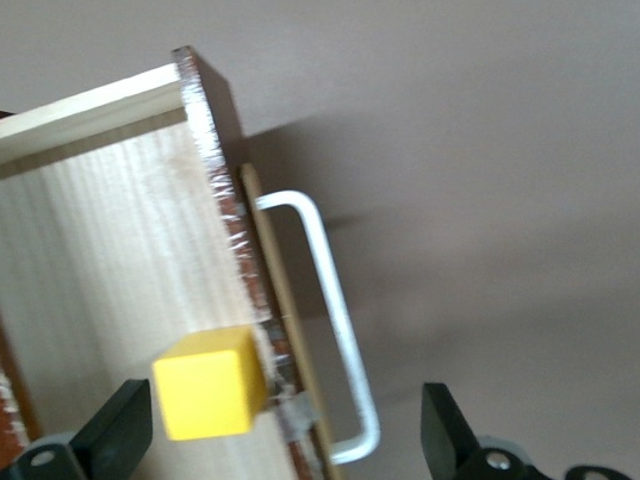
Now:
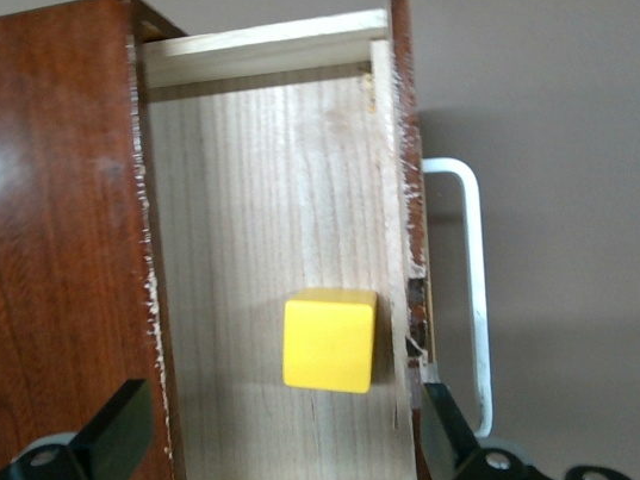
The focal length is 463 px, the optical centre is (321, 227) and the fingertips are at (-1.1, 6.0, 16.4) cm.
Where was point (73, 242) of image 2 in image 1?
out of view
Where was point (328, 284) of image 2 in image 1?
[209, 326]
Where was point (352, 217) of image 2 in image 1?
[216, 258]
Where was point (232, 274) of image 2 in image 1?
[115, 335]
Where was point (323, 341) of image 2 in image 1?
[198, 392]
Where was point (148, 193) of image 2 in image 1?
out of view
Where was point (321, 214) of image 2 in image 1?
[186, 261]
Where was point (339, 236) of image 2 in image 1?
[207, 278]
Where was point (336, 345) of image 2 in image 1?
[213, 392]
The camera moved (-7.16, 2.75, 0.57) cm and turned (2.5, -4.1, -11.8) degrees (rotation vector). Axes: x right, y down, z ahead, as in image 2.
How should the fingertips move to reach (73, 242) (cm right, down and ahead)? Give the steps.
Same point in image 1: out of view, so can't triangulate
Depth ≈ 23.8 cm
Right of the camera ≈ -12.9 cm
Down from the camera ≈ 0.8 cm
Offset = (right, down, depth) − fingertips = (-12.9, 0.8, 23.8) − (-1.1, 6.0, 16.4) = (-11.8, -5.2, 7.4) cm
Between the fingers? no
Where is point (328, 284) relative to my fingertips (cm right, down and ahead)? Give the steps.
Same point in image 1: (209, 326)
Lens distortion: small
Without the rotation = (209, 326) rotated by (-2.5, 4.1, 11.8) degrees = (223, 324)
Parallax in x = 223 − 328 = -105 px
Pixels from centre = 223 − 321 = -98 px
Depth = (focal length × move right − pixels from centre × move ahead) ÷ parallax = (463 × (-7.16) − (-98) × 0.57) ÷ (-105) = (-3315.08 − (-55.86)) ÷ (-105) = -3259.22 ÷ (-105) = 31.0 cm
Right of the camera = (x − centre x) × depth ÷ focal length = (328 − 321) × 31.0 ÷ 463 = 0.5 cm
Down from the camera = (y − centre y) × depth ÷ focal length = (284 − 227) × 31.0 ÷ 463 = 3.8 cm
Offset = (right, down, depth) − fingertips = (0.5, 3.8, 31.0) − (-1.1, 6.0, 16.4) = (1.6, -2.2, 14.6) cm
Between the fingers? no
